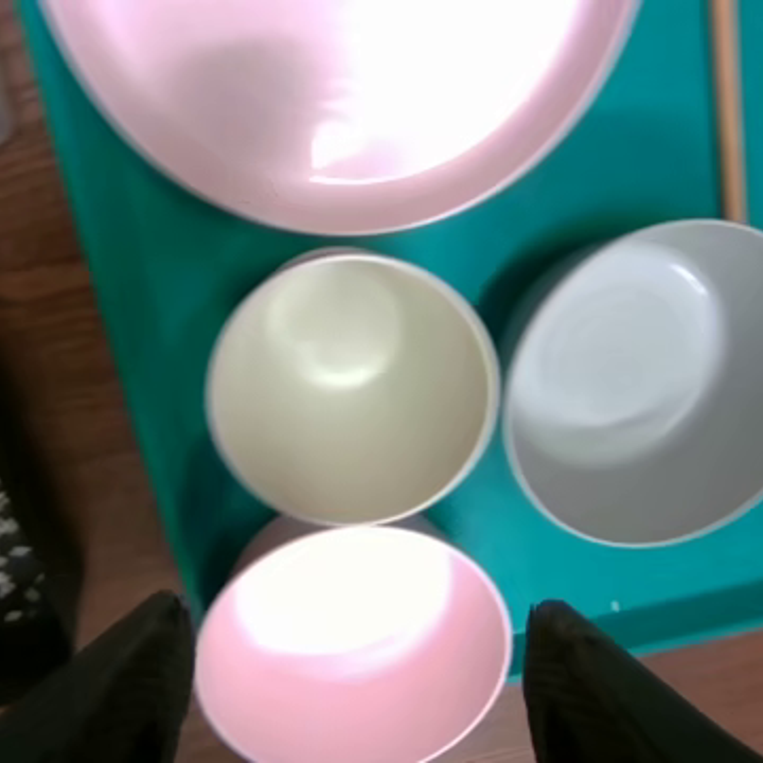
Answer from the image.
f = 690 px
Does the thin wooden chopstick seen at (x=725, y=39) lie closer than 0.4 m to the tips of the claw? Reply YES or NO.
YES.
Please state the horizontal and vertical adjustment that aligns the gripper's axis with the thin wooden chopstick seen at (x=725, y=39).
0.130 m to the right, then 0.075 m up.
